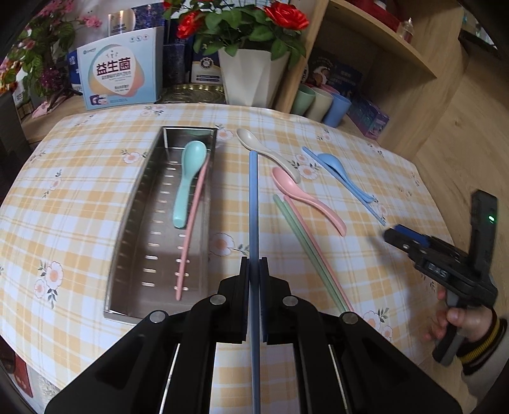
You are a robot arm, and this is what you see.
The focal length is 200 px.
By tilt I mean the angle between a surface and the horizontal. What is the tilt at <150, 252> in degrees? 1
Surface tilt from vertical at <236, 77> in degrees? 15
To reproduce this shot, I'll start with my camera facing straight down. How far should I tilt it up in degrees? 39
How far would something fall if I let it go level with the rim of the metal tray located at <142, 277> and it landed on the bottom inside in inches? 1.6
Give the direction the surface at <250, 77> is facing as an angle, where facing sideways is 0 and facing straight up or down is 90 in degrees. 11
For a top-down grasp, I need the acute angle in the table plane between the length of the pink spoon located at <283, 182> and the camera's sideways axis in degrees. 44
